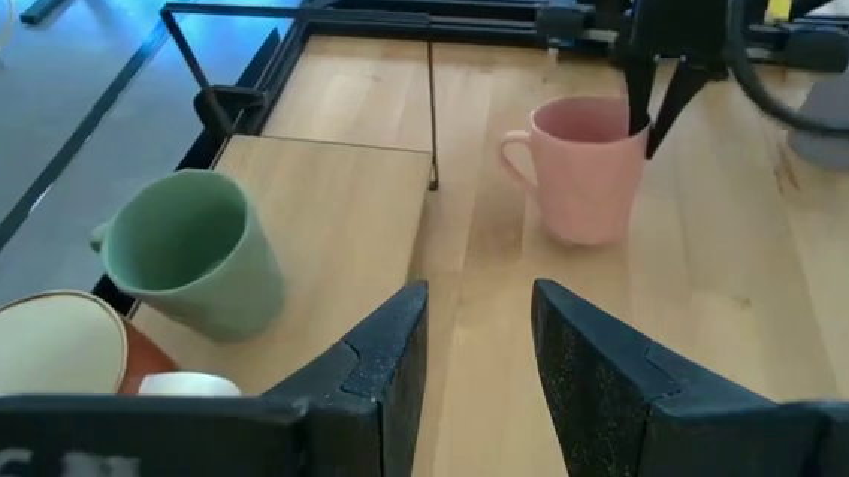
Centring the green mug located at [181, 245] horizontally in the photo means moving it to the right.
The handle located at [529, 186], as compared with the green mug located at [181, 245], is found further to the right in the image.
